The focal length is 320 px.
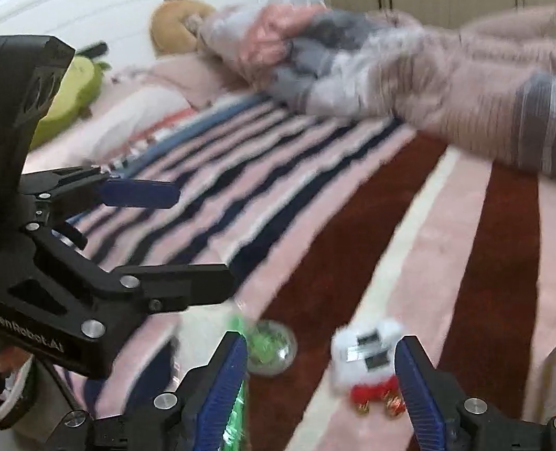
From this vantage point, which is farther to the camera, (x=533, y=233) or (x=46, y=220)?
(x=533, y=233)

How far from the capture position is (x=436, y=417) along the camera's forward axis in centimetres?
6.4

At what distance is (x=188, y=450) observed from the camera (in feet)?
0.198

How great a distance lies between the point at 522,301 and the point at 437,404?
0.741 ft

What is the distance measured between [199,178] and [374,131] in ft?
1.049

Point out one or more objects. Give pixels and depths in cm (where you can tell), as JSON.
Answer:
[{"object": "headboard", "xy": [55, 23]}, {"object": "white plush", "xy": [367, 358], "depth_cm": 19.8}]

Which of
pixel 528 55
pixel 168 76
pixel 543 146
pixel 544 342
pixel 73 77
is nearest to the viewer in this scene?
pixel 544 342

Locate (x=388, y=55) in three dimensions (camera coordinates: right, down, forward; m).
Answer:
(0.210, -0.352, 0.561)

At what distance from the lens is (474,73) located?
16.51 inches

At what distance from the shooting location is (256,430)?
0.195 metres

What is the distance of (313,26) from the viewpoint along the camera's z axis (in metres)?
0.679

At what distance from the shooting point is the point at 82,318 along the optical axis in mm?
90

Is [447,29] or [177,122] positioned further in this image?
[447,29]

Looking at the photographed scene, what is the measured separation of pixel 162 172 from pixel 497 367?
21.56 inches

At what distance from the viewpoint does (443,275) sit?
0.854 ft

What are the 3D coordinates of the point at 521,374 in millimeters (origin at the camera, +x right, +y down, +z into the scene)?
(180, 108, 170)

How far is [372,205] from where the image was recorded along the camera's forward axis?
1.187ft

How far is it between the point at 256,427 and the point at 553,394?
20.8 cm
